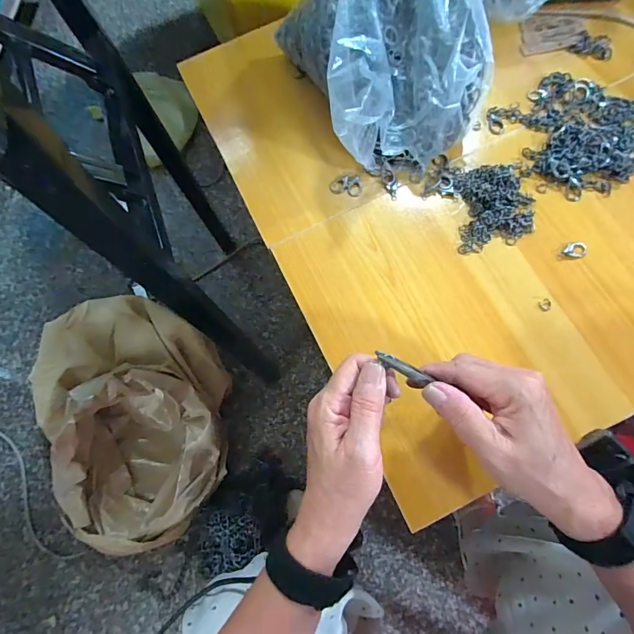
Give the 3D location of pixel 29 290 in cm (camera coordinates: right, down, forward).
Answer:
(-69.6, -6.3, 101.5)

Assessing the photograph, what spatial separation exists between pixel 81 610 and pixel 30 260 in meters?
0.80

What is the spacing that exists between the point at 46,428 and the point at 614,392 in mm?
919

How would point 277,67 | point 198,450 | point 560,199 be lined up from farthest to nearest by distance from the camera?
point 198,450 → point 277,67 → point 560,199

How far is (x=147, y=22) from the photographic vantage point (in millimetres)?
1347

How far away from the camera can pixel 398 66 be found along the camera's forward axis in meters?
0.41

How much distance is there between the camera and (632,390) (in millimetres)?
331

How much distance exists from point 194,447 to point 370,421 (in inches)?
23.19

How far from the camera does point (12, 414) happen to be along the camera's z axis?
0.93 meters

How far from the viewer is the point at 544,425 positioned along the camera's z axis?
240 millimetres

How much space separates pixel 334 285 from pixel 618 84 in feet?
1.27

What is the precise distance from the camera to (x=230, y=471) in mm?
793

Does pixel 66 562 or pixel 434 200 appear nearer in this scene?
pixel 434 200

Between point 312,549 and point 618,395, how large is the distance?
0.942 ft

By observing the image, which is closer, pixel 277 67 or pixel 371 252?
pixel 371 252

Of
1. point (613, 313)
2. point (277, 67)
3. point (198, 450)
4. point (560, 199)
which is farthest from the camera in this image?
point (198, 450)

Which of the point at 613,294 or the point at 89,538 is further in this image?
the point at 89,538

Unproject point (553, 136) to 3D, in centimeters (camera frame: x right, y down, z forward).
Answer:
(25.0, -18.9, 41.7)

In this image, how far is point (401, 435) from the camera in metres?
0.34

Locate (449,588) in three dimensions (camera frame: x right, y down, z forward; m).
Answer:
(0.247, 0.504, 0.710)

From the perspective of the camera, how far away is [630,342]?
345mm

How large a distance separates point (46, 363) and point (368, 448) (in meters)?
0.80

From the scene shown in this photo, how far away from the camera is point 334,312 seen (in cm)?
38.3
